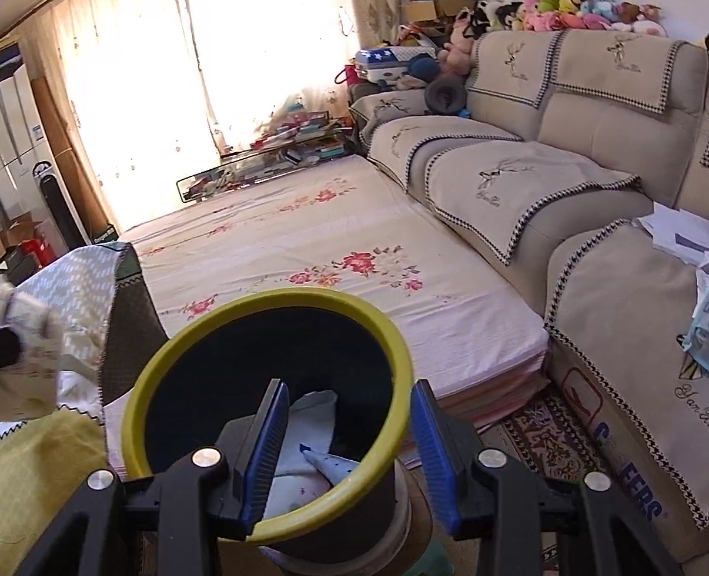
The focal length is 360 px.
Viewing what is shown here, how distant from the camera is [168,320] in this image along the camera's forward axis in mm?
1186

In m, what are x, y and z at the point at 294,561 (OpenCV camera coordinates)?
(-0.069, 0.322, 0.333)

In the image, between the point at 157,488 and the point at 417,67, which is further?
the point at 417,67

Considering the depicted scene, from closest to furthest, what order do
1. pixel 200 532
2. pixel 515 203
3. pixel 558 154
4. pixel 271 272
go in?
pixel 200 532, pixel 515 203, pixel 558 154, pixel 271 272

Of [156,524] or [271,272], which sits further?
[271,272]

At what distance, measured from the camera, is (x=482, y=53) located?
159.8cm

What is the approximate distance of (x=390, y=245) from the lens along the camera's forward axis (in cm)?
130.8

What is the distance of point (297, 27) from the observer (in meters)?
2.130

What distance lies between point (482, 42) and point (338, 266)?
5.127ft

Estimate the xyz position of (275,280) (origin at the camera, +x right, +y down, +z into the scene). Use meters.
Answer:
(-0.279, -0.027, 1.259)

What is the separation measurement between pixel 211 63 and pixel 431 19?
5.115ft

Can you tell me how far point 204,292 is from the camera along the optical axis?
1.297 meters

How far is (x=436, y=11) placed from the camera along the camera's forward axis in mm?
1757

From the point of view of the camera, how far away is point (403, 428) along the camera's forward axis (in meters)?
0.200

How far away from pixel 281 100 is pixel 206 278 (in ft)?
5.633

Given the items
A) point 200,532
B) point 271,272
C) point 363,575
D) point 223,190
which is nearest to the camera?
point 200,532

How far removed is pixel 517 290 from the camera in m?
0.942

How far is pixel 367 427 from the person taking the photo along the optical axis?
35.5 cm

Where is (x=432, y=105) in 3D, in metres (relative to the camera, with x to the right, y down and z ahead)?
(0.439, -1.027, 1.818)

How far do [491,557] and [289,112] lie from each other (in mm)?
2838

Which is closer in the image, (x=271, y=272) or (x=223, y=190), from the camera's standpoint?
(x=271, y=272)

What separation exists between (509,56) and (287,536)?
195.1 centimetres

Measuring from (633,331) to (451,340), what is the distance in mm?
458
